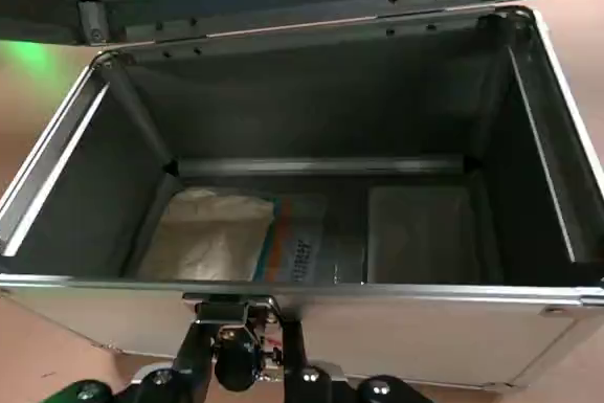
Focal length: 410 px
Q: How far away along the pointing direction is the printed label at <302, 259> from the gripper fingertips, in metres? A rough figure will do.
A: 0.12 metres.
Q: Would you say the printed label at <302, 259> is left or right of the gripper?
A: Right.
